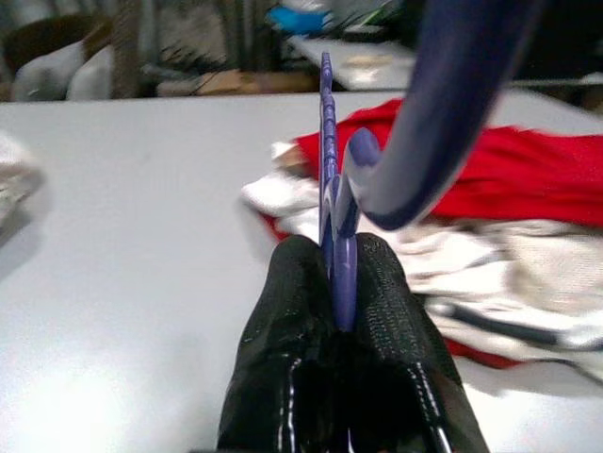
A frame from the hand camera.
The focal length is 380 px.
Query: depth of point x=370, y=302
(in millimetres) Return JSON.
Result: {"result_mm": 67}
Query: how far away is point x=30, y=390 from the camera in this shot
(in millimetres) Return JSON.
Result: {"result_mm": 215}
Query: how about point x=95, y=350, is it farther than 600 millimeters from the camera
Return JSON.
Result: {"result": false}
